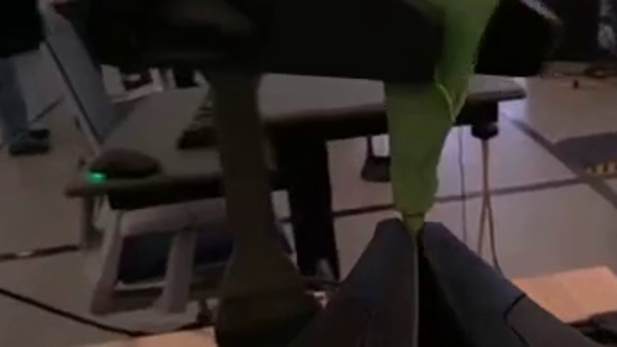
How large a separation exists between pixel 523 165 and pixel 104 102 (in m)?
2.249

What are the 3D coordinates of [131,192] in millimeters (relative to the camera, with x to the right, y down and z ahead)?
(-287, 30, 984)

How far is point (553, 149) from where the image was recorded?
3127mm

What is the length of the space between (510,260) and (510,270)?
0.082m

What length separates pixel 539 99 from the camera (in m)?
3.849

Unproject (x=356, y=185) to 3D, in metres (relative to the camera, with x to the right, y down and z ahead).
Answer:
(0.254, 0.058, 2.998)

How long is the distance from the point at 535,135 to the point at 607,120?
0.490 m

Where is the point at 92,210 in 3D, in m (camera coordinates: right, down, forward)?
(-0.561, 0.094, 1.578)

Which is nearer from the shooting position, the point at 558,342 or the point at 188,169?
the point at 558,342

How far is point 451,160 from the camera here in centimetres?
314.7

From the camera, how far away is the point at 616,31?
4.351 m

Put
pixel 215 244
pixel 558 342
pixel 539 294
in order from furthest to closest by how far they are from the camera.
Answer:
pixel 215 244
pixel 539 294
pixel 558 342

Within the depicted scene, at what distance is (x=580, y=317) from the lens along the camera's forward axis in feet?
1.952

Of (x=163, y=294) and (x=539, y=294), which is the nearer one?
(x=539, y=294)

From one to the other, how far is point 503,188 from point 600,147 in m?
0.747

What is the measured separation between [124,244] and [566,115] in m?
3.038

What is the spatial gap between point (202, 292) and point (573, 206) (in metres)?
1.890

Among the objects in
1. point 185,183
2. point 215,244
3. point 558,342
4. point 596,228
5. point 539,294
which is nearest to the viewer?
point 558,342

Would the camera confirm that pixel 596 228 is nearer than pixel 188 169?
No

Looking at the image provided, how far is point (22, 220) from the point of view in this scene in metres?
3.075

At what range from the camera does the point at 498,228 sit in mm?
2459

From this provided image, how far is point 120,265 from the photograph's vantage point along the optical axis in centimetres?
139.7

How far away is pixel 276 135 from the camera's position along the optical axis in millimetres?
960
